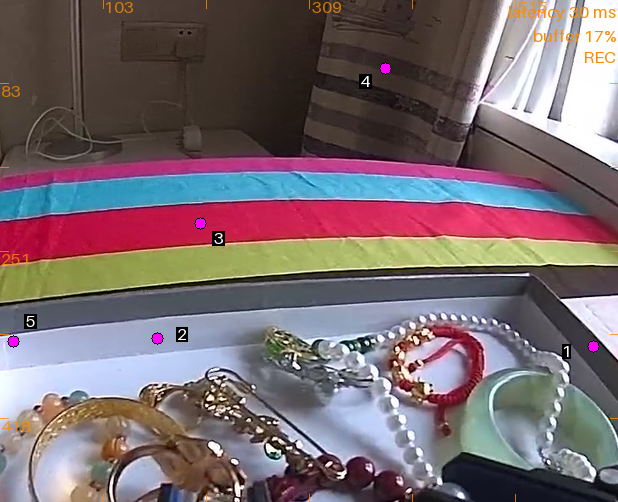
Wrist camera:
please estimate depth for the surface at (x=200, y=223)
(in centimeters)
35.1
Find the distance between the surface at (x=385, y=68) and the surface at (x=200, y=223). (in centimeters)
62.8
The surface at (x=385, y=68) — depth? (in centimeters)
86.2
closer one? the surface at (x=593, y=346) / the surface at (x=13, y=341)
surface at (x=13, y=341)
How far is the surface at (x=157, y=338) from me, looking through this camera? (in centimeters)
21.2
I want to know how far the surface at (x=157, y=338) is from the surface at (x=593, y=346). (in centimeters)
21.8
